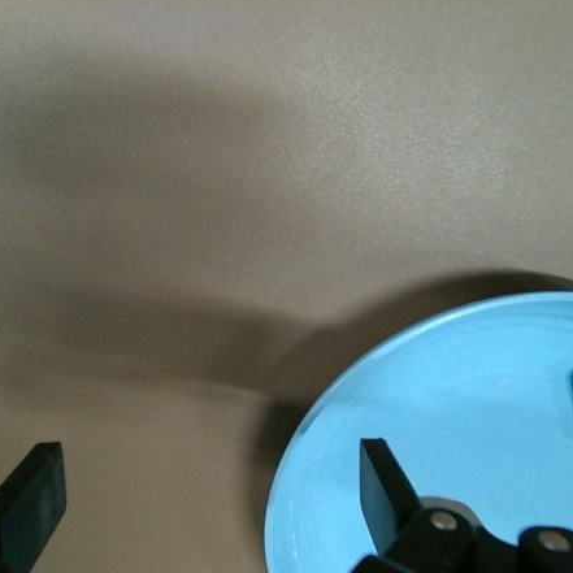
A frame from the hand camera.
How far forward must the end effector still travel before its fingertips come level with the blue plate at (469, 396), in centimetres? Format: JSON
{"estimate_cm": 3.6}

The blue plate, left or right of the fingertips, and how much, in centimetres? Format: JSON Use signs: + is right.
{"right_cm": 10.1}

